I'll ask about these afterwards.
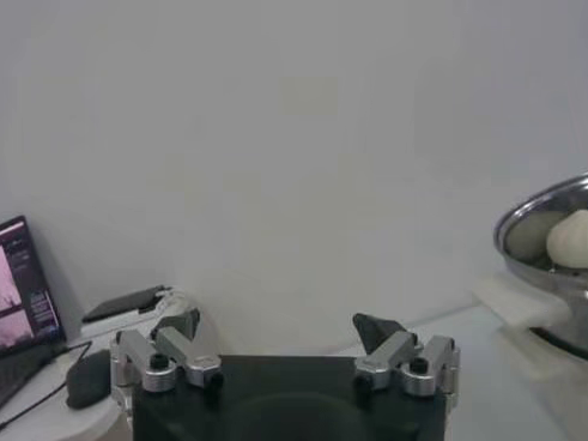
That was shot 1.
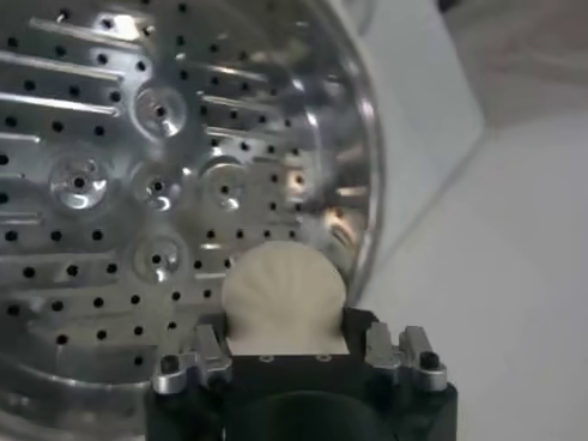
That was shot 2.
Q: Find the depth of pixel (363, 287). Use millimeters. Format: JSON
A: {"estimate_mm": 304}
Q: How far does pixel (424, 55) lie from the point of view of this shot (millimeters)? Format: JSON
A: {"estimate_mm": 623}
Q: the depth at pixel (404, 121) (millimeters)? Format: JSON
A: {"estimate_mm": 609}
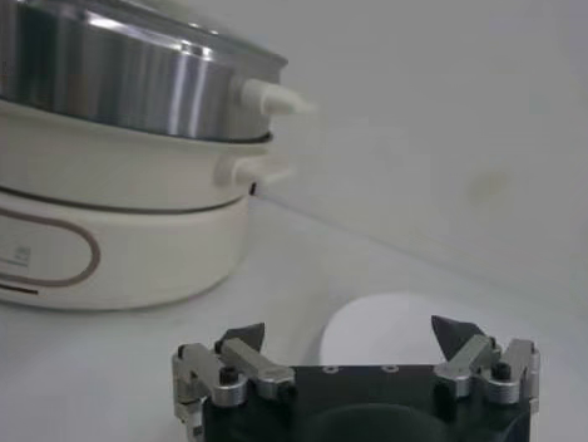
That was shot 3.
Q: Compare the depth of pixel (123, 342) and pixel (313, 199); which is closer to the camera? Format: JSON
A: {"estimate": "pixel (123, 342)"}
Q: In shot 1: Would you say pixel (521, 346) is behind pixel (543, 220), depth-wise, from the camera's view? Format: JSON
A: {"estimate": false}
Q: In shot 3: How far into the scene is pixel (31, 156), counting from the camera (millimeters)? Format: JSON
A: {"estimate_mm": 275}
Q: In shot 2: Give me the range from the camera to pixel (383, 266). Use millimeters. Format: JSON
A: {"estimate_mm": 600}
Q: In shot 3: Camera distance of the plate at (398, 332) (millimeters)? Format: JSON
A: {"estimate_mm": 400}
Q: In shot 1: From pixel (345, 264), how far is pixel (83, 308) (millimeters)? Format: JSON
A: {"estimate_mm": 526}
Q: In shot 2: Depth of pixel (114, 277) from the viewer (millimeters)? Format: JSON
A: {"estimate_mm": 266}
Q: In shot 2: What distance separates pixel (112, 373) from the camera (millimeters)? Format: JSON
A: {"estimate_mm": 268}
